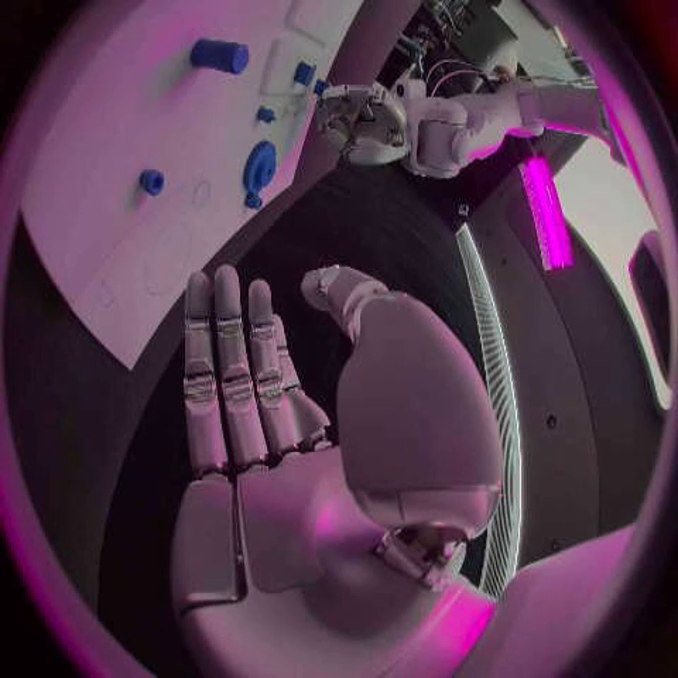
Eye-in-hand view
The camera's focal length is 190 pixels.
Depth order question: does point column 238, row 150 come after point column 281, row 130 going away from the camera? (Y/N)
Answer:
N
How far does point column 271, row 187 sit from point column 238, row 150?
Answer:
That's roughly 5.3 inches.
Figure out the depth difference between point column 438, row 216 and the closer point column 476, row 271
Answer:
About 19.5 inches.
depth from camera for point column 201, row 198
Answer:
Estimated at 5.5 inches.
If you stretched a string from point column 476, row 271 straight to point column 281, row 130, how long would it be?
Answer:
Roughly 83.4 inches.
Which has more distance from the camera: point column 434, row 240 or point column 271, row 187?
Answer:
It's point column 434, row 240.
